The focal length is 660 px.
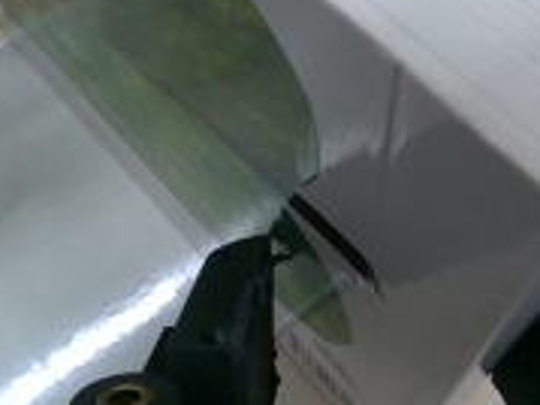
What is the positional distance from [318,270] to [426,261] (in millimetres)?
20

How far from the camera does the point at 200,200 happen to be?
0.469 feet

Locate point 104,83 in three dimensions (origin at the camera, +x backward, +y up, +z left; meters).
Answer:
(-0.162, 0.028, 0.039)

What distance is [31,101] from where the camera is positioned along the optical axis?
0.212m

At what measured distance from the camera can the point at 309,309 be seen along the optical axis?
0.382 feet

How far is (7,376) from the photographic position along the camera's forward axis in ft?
0.555

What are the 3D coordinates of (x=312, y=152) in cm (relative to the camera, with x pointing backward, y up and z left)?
(-8.5, 0.6, -0.6)

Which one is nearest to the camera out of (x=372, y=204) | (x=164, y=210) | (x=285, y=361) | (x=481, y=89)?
(x=481, y=89)

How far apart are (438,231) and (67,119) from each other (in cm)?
15.8

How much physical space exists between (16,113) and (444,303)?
0.167 metres

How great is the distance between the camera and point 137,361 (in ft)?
0.550

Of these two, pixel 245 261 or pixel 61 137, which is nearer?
pixel 245 261

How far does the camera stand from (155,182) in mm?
182

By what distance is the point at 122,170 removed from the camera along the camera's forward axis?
19.6cm

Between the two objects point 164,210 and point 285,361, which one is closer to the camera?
point 285,361

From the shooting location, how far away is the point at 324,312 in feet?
0.372

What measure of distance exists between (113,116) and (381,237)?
10.6cm
